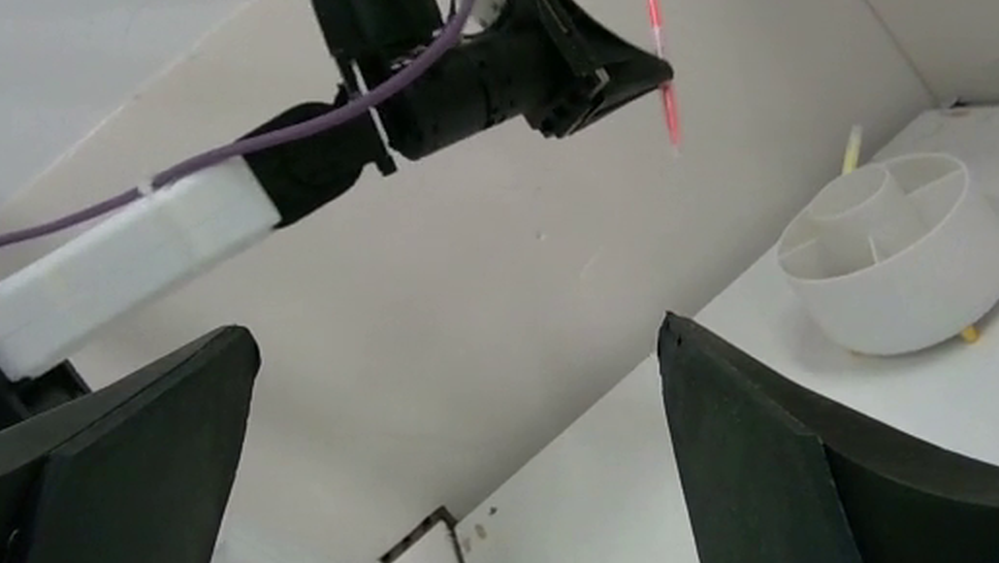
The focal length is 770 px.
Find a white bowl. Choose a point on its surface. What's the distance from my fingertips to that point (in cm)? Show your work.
Where the fingertips would meet: at (456, 337), depth ~ 14.9 cm
White bowl: at (895, 261), depth ~ 51.0 cm
Forward = object depth - fingertip depth = 51.0 - 14.9 = 36.1 cm
Right of the fingertips ~ 28.1 cm
Down from the fingertips ~ -0.4 cm
Distance = sqrt(forward**2 + right**2 + down**2) = sqrt(36.1**2 + 28.1**2 + (-0.4)**2) = 45.7 cm
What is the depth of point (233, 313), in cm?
78.7
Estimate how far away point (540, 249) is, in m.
0.835
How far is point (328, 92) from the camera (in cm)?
78.5
